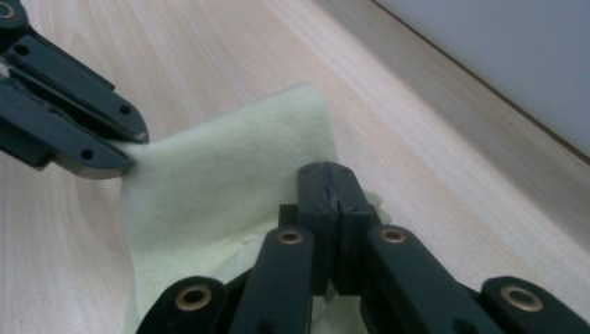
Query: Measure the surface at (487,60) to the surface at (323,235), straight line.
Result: 12.3cm
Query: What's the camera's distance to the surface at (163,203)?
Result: 8.8cm
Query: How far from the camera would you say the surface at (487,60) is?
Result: 13.7cm
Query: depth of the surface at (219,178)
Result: 9.0cm
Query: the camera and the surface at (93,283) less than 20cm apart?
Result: yes
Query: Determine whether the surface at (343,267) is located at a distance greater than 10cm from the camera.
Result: no
